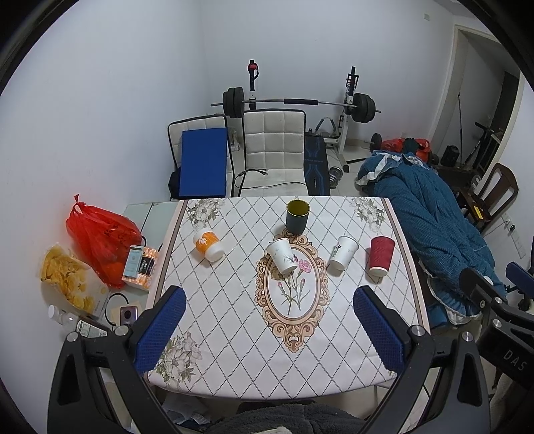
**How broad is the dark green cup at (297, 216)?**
69mm.

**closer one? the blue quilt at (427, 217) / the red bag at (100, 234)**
The red bag.

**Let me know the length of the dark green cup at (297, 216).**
121mm.

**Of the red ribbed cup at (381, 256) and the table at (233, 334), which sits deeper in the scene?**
The red ribbed cup.

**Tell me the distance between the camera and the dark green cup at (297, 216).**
620mm.

